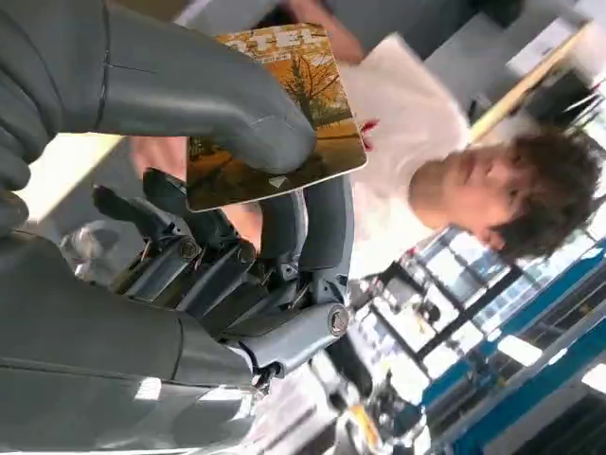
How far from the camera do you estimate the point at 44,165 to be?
1.785 feet

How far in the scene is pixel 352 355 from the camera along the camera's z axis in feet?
6.151

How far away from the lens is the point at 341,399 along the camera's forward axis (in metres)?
1.738

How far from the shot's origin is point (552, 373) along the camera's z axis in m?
3.610

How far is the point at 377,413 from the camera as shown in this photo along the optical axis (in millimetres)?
1907
